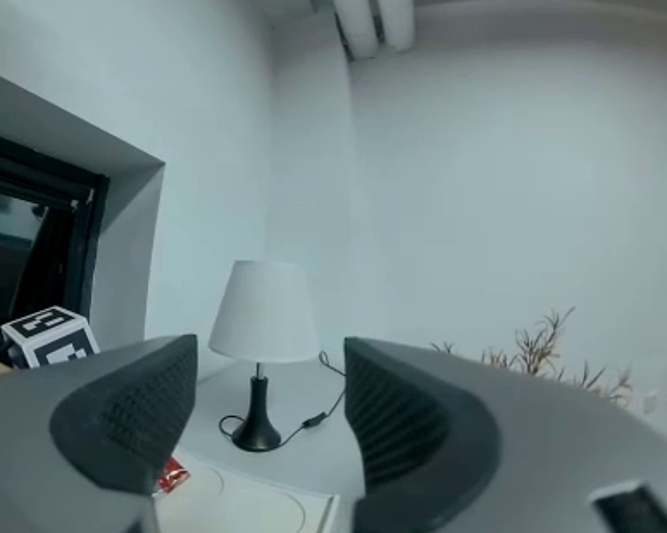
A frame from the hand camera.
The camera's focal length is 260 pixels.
Need depth of point <400, 64> from the camera.
Options: 118 centimeters | 78 centimeters | 269 centimeters | 178 centimeters
118 centimeters
depth from camera for point <369, 364>
Options: 14 centimeters | 9 centimeters
9 centimeters
What's the camera's distance to point <497, 135>?
Options: 36 centimeters | 105 centimeters | 51 centimeters | 73 centimeters
105 centimeters
From point <333, 382>, how far is point <445, 407>?
Options: 60 centimeters | 86 centimeters
86 centimeters
distance camera point <445, 407>
Options: 6 centimeters | 10 centimeters
6 centimeters
